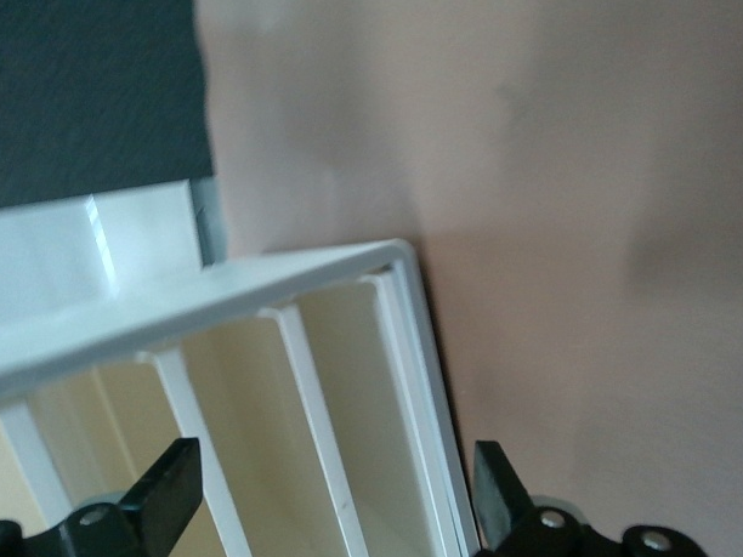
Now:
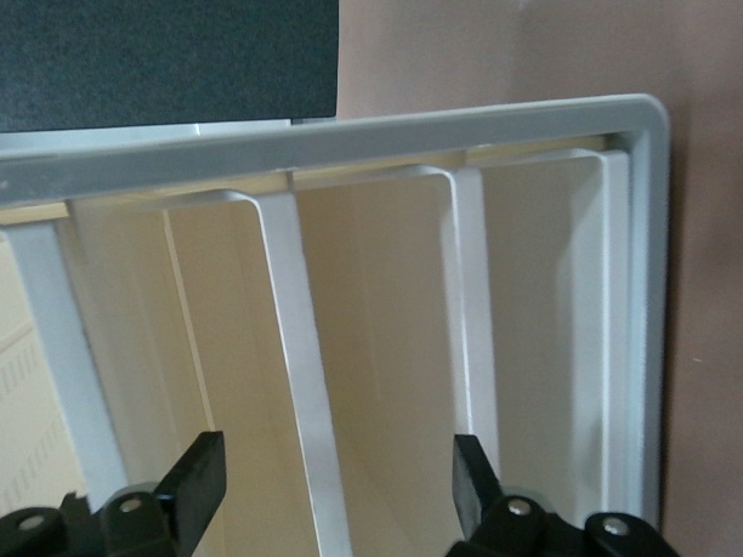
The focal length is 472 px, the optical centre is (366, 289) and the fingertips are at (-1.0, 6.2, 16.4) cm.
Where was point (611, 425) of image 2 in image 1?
[423, 445]
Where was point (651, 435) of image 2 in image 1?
[450, 447]
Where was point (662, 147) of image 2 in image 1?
[412, 267]
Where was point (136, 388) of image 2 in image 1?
[87, 489]
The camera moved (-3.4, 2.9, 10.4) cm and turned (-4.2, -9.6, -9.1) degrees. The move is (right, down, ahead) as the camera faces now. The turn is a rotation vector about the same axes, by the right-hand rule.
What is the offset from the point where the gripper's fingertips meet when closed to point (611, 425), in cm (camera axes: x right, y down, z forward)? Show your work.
Same point in image 1: (423, 445)
Lens distortion: small
Without the rotation = (423, 445) rotated by (4.2, 9.6, 9.1) degrees = (480, 425)
Shift in x = 480 − 611 = -131 px
Pixels from centre = 480 − 366 = 114 px
Depth = (focal length × move right − pixels from centre × move ahead) ÷ shift = (472 × (-3.4) − 114 × 10.4) ÷ (-131) = (-1604.8 − 1185.6) ÷ (-131) = -2790.4 ÷ (-131) = 21.3 cm
Right of the camera = (x − centre x) × depth ÷ focal length = (611 − 366) × 21.3 ÷ 472 = 11.1 cm
Down from the camera = (y − centre y) × depth ÷ focal length = (425 − 289) × 21.3 ÷ 472 = 6.1 cm
From the fingertips = (right, down, depth) − fingertips = (11.1, 6.1, 21.3) − (-1.0, 6.2, 16.4) = (12.1, -0.1, 4.9) cm
Between the fingers? no
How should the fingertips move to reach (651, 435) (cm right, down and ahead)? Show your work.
Same point in image 1: (450, 447)
Lens distortion: small
Without the rotation = (450, 447) rotated by (4.2, 9.6, 9.1) degrees = (507, 433)
Shift in x = 507 − 651 = -144 px
Pixels from centre = 507 − 366 = 141 px
Depth = (focal length × move right − pixels from centre × move ahead) ÷ shift = (472 × (-3.4) − 141 × 10.4) ÷ (-144) = (-1604.8 − 1466.4) ÷ (-144) = -3071.2 ÷ (-144) = 21.3 cm
Right of the camera ≈ 13.0 cm
Down from the camera ≈ 6.7 cm
From the fingertips = (right, down, depth) − fingertips = (13.0, 6.7, 21.3) − (-1.0, 6.2, 16.4) = (14.0, 0.5, 4.9) cm
Between the fingers? no
